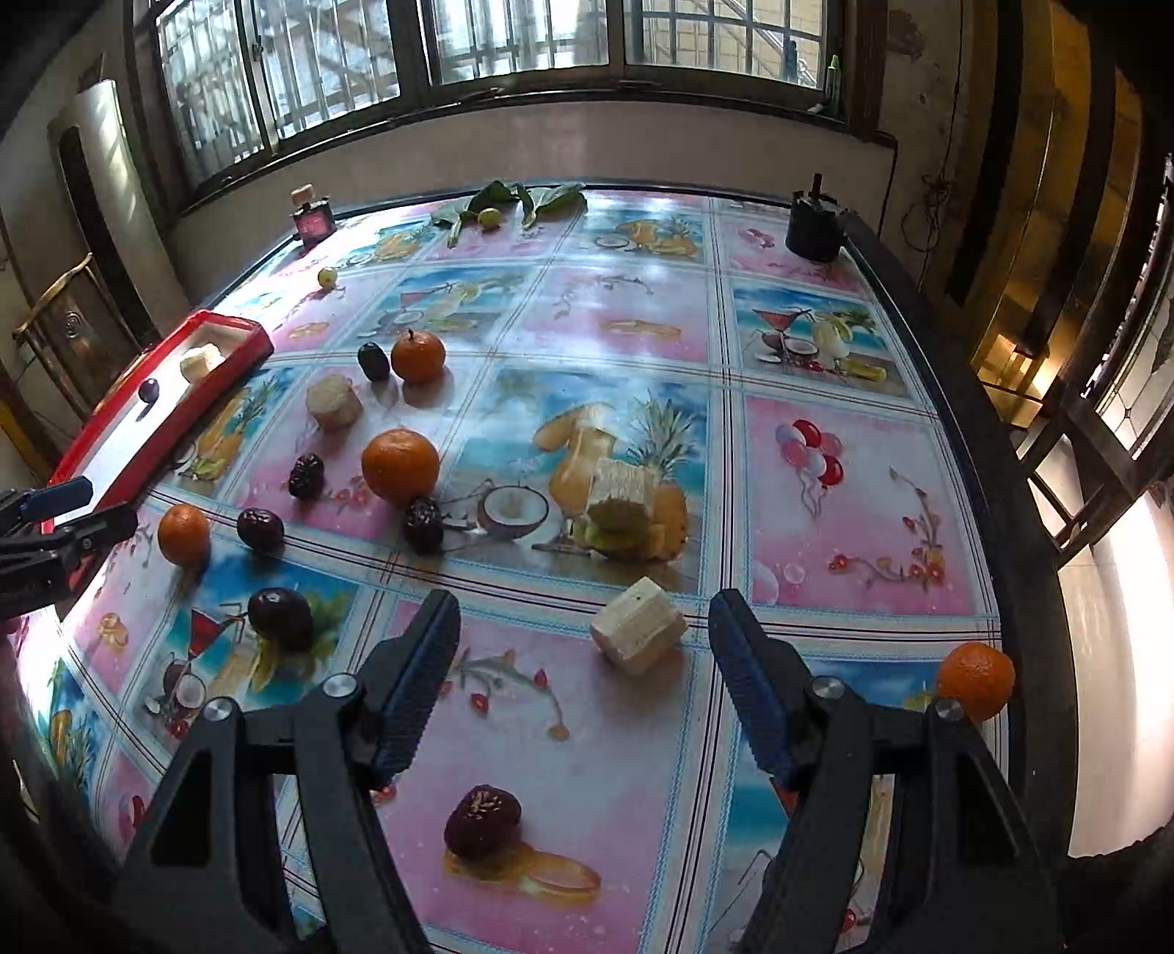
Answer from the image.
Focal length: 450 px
<question>Suppose the camera faces due south. Is the small dark bottle at pixel <312, 220> on the west or east side of the pale fruit chunk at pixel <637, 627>?
A) west
B) east</question>
<answer>B)</answer>
<question>Suppose this picture is shown in a mirrored, selfie-style preview. Does the pale fruit chunk appear on the right or left side of the small dark bottle at pixel <312, 220>?
A) right
B) left</question>
<answer>B)</answer>
<question>Is the claim 'the small dark bottle at pixel <312, 220> is nearer the camera than the pale fruit chunk' true?
A) yes
B) no</question>
<answer>B)</answer>
